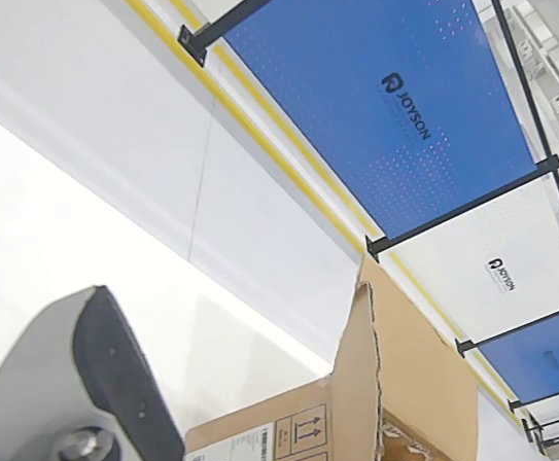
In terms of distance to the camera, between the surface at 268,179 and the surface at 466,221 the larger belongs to the surface at 466,221.
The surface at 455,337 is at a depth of 3.59 m.
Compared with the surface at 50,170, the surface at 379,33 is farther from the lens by 1.63 m.
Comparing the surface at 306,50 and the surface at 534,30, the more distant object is the surface at 534,30.
